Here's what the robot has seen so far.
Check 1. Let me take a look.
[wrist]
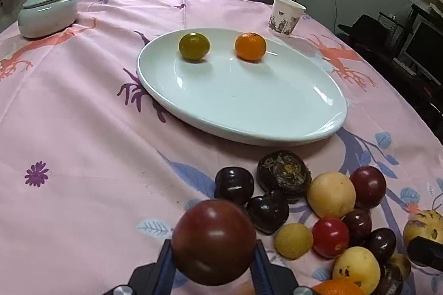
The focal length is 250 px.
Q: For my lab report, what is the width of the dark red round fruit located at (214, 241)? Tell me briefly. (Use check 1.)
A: It's about 38 millimeters across.
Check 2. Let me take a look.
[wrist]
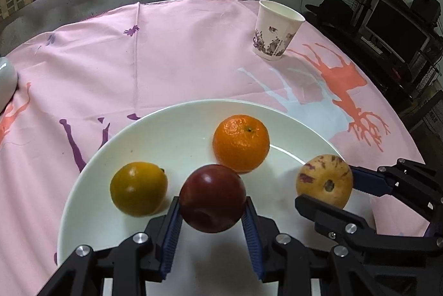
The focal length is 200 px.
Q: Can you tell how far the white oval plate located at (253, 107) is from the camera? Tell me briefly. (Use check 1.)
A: Close to 268 millimeters.
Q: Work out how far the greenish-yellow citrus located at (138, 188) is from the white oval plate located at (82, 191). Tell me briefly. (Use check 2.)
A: 47 millimeters or so.
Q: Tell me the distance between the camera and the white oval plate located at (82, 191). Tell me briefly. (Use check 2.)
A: I'd estimate 120 millimeters.
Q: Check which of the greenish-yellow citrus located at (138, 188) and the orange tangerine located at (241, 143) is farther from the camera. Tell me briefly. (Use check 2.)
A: The orange tangerine is further.
